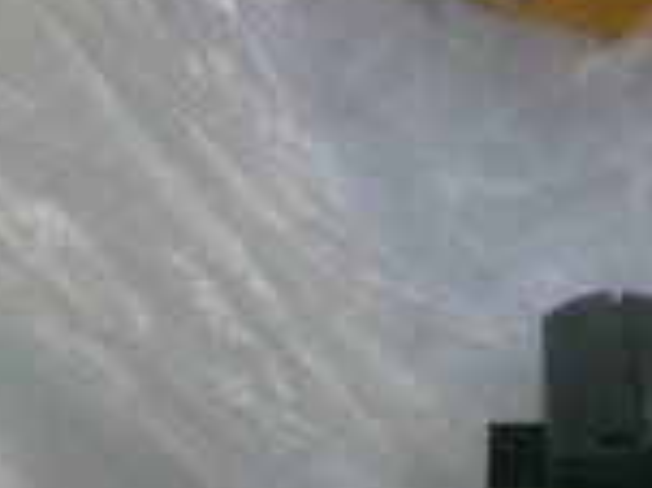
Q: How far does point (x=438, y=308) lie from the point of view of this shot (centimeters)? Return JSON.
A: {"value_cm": 11.4}
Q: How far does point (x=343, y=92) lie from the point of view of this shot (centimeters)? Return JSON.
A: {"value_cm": 13.7}
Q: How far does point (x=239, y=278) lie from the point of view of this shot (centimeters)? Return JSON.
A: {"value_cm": 12.1}
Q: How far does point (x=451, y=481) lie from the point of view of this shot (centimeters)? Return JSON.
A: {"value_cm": 9.8}
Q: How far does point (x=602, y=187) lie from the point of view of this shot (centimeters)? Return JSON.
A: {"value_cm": 11.9}
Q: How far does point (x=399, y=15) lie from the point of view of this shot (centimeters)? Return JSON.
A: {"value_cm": 14.0}
